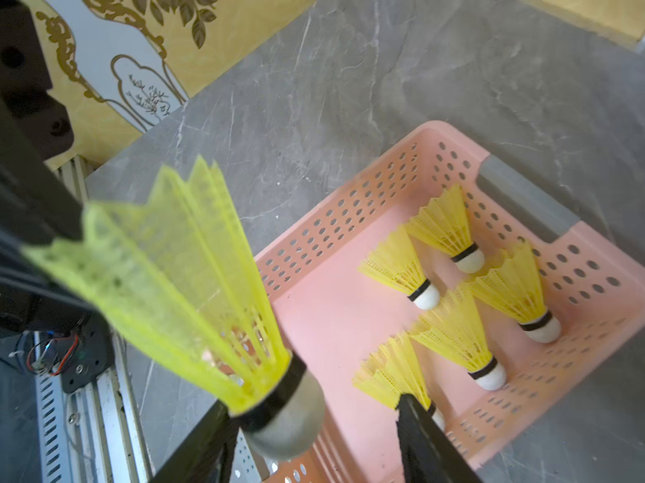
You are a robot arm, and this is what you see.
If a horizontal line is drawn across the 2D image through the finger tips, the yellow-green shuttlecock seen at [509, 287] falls above it.
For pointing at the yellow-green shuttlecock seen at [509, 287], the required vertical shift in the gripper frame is down.
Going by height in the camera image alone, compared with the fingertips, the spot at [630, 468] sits lower.
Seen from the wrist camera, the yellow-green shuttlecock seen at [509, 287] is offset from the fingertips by 0.166 meters to the right.
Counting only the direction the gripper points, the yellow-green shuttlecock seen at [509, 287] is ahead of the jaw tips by 0.139 meters.
